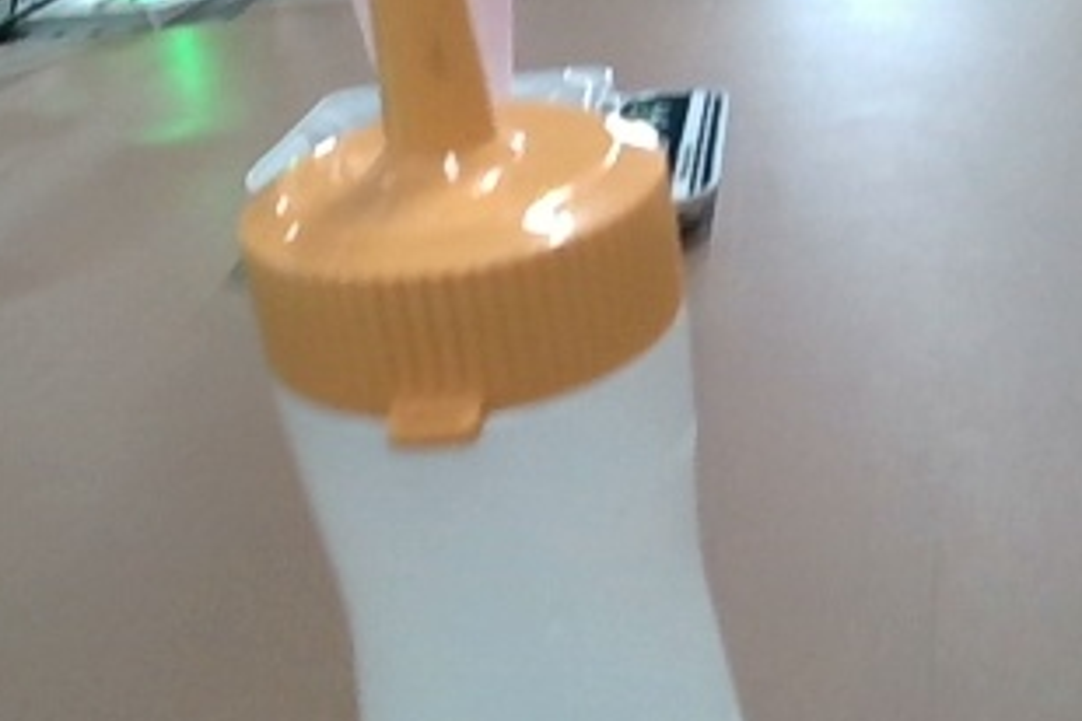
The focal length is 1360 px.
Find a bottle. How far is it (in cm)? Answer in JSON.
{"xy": [460, 264], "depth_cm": 14.0}
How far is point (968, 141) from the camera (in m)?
0.597
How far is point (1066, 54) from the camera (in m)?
0.694
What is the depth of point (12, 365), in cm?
51.8
